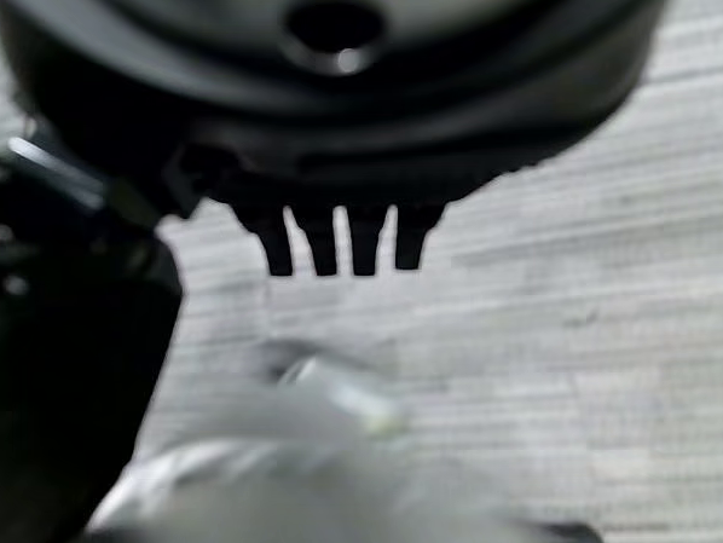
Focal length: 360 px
**Question:** how far is point (641,267) from point (541,468) in real life
A: 310 millimeters
B: 973 millimeters
C: 549 millimeters
D: 175 millimeters
**Answer:** A

**Question:** How far away does point (541,468) sit from the point where this was shot?
A: 1071 millimeters
B: 492 millimeters
**Answer:** B

**Question:** If you measured straight from point (703,189) to point (485,449) with a ruler, what would you get?
A: 469 millimeters
B: 702 millimeters
C: 1050 millimeters
D: 1571 millimeters
**Answer:** A

**Question:** How far back from the lens is point (485,449)?
A: 1168 millimeters
B: 770 millimeters
C: 507 millimeters
**Answer:** C

